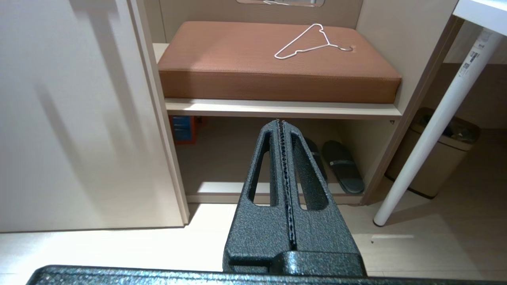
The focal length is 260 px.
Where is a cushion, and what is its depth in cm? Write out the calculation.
Pixel: (245, 67)
Edges: (160, 58), (391, 65)
Span in the image = sqrt((391 - 160)^2 + (65 - 58)^2) = 231 px
True span: about 67.2 cm
Distance from the camera = focal length * true span / span in the image = 260 * 67.2 / 231 = 75.6 cm
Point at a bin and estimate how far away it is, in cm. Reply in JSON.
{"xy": [439, 154], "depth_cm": 91.3}
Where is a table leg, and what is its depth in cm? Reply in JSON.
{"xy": [439, 118], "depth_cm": 63.2}
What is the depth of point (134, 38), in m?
0.488
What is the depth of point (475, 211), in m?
1.001
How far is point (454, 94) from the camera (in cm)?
58.9
